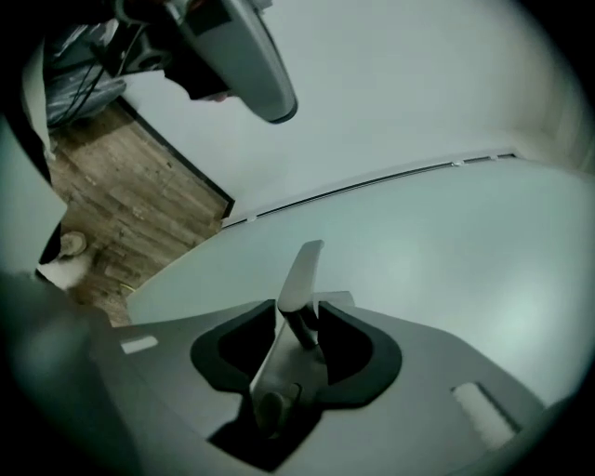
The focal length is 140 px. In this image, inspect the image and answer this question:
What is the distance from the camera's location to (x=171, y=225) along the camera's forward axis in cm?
69.2

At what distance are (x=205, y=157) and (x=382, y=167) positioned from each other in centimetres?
105.6

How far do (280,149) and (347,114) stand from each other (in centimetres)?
37.0

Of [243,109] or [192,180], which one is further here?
[192,180]

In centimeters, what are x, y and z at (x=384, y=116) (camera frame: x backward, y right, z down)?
(-45.4, 38.3, -53.0)

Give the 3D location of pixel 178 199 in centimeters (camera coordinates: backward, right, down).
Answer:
(-74.0, -78.0, -23.6)

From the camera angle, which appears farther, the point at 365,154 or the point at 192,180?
the point at 192,180

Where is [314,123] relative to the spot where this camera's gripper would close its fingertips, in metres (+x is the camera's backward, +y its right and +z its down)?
(-0.439, 0.082, -0.573)

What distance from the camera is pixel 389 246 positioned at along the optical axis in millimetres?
480

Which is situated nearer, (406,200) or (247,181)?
(406,200)

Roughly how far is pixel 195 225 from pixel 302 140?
869mm

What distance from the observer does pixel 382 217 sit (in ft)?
1.846

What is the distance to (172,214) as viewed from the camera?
27.54 inches

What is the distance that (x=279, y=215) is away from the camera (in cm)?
82.2

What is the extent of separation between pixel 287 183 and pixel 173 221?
30.09 inches

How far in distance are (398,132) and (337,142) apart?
30.2 cm

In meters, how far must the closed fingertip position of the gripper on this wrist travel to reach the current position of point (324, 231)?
0.556

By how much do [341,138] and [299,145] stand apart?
0.691 feet

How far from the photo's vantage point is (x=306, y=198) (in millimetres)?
803

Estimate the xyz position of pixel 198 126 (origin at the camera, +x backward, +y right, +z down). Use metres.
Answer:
(-0.566, -0.557, -0.607)

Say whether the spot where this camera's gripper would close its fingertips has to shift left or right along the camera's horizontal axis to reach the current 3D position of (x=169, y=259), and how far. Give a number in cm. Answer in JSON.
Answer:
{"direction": "left", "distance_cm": 77.6}

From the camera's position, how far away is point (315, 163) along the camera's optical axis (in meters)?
0.704

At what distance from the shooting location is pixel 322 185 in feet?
2.588

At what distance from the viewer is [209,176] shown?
87.3 centimetres
